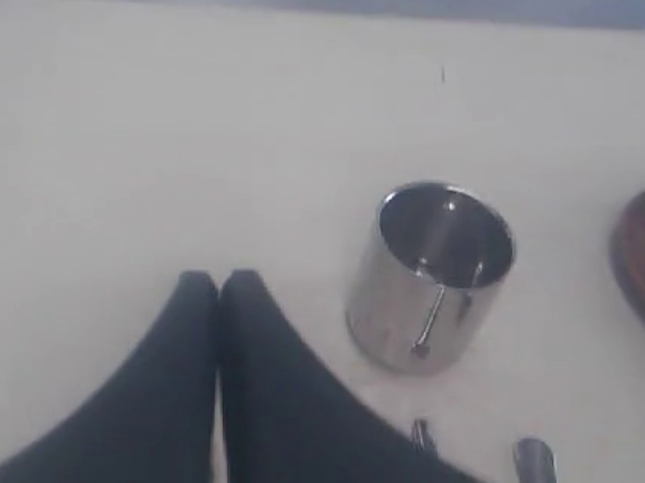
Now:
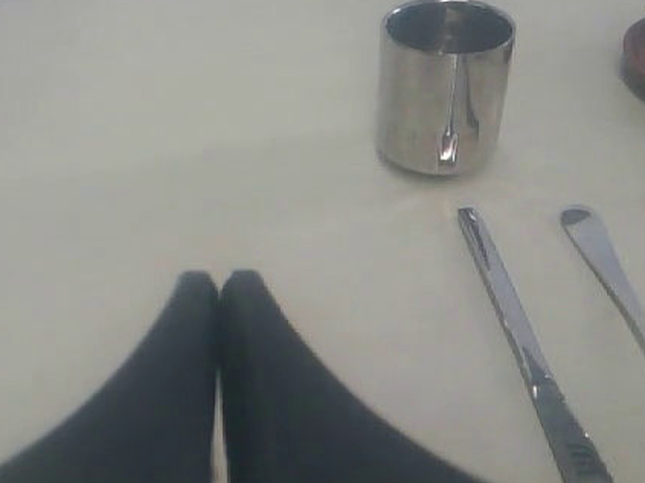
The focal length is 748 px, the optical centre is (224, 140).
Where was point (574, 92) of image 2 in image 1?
[560, 268]
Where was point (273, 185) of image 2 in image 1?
hidden
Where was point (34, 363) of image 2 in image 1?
out of view
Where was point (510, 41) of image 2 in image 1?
[502, 273]
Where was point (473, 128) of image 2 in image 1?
[448, 341]
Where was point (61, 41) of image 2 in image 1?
[42, 94]
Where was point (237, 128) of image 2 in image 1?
[208, 255]
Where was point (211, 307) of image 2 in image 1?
on the gripper
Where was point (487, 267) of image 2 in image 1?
out of view
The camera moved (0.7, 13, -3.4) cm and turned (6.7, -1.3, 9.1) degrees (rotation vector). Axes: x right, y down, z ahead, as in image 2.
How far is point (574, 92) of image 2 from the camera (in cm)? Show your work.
Same point in image 1: (560, 268)
Lens distortion: small
With the camera's turn undone = (560, 268) rotated by (-6.7, 1.3, -9.1) degrees = (612, 303)
Disparity in y = 303 - 92 = 211 px
Pixels from centre = 303 - 140 = 163 px
Depth = (focal length * move down - pixels from centre * move ahead) / disparity = (748 * 13 - 163 * (-3.4)) / 211 = (9724 - (-554.2)) / 211 = 10278.2 / 211 = 48.7 cm
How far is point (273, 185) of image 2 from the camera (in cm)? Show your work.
Same point in image 1: hidden, so can't triangulate
Estimated depth: about 42.8 cm
